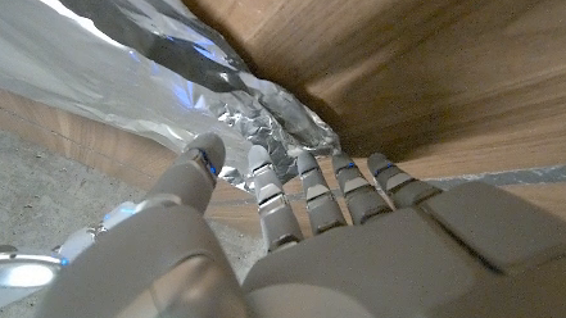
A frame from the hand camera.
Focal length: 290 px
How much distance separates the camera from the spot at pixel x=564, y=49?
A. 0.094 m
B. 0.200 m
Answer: A
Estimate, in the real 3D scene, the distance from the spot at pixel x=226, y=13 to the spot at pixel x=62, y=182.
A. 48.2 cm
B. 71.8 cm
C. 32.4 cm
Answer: B
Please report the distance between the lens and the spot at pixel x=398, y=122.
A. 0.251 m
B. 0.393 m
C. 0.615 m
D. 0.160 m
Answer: D
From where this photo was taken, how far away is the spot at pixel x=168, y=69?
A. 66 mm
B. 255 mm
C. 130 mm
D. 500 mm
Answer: C
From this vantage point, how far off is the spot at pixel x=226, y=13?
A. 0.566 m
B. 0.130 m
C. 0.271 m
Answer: B
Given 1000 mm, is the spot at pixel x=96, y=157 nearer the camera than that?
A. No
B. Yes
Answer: B
